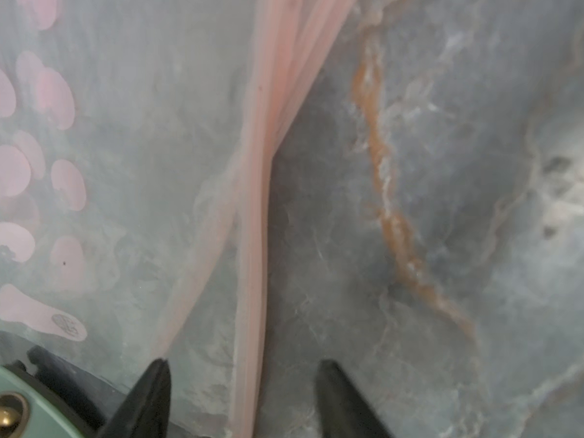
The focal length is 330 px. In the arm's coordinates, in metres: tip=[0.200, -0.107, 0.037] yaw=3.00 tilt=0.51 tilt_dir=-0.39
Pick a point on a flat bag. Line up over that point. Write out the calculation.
Flat bag: at (133, 106)
Going straight down, the gripper lands at: (286, 315)
Error right in the picture ≈ -0.061 m
Error up in the picture ≈ 0.069 m
Picture right, in the arm's axes = (cos(yaw), sin(yaw)) = (cos(3.00), sin(3.00)) = (-0.990, 0.141)
Picture up, in the arm's axes = (-sin(yaw), cos(yaw)) = (-0.141, -0.990)
Move = error right * picture right + error up * picture up = -0.061 * (-0.990, 0.141) + 0.069 * (-0.141, -0.990) = (0.051, -0.077) m
Target = tip + move = (0.200, -0.107) + (0.051, -0.077) = (0.251, -0.184) m
Distance to move = sqrt(0.051^2 + (-0.077)^2) = 0.092 m
Lined up already (within 0.02 m)? 0.092 >= 0.02, so no
